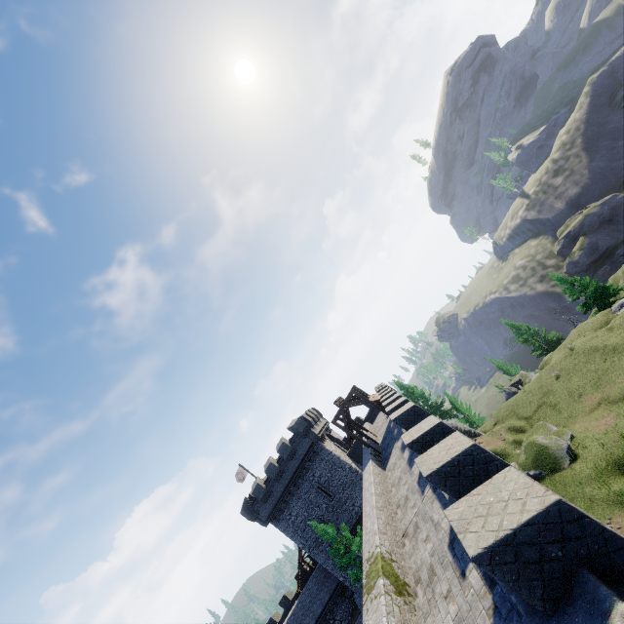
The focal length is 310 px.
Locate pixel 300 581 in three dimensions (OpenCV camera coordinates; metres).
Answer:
(-1.32, 31.81, 36.81)

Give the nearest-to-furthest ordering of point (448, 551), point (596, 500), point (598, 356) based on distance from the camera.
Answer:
point (448, 551), point (596, 500), point (598, 356)

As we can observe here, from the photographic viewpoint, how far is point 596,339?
28.8m

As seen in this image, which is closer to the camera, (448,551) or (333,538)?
(448,551)

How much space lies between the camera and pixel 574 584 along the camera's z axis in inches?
140

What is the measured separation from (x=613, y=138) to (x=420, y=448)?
104m

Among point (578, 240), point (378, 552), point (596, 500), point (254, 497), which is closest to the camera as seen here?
point (378, 552)

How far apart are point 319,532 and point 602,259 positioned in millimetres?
81546

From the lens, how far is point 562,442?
2230 centimetres

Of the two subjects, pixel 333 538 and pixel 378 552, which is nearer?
pixel 378 552

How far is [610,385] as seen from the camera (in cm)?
2417

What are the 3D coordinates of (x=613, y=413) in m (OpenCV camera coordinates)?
(21.58, 7.29, 22.31)

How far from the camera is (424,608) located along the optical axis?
25.7ft

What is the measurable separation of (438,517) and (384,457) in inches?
491

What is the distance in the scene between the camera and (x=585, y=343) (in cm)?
2986

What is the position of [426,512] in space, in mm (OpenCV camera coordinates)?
(3962, 6929, 10789)

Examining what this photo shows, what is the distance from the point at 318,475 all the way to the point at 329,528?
839cm

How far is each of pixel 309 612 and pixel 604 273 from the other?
82.5 m

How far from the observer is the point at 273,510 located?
3319 cm

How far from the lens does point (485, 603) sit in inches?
242

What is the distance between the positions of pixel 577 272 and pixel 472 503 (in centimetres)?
8916

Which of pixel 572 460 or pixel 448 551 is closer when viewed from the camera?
pixel 448 551

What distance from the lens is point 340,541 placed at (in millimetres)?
25703
